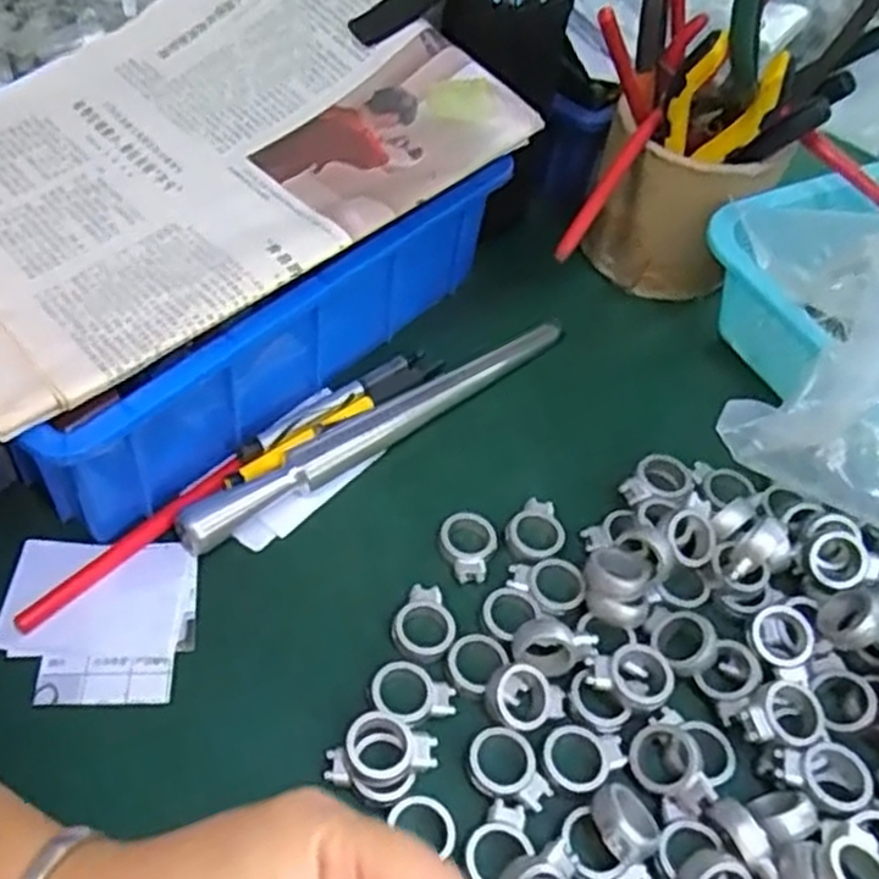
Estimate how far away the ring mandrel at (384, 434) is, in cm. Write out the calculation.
Endpoints: (181, 539), (559, 325)
Physical size ≈ 21.7 cm
Apparent size = sqrt((559 - 181)^2 + (539 - 325)^2) = 434 px
Focal length ≈ 860 px
Distance from the camera = focal length * physical size / apparent size = 860 * 21.7 / 434 = 43.0 cm
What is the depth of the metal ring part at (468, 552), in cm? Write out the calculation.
Endpoints: (466, 511), (466, 583)
Physical size ≈ 3.3 cm
Apparent size = 583 - 511 = 72 px
Distance from the camera = focal length * physical size / apparent size = 860 * 3.3 / 72 = 39.4 cm
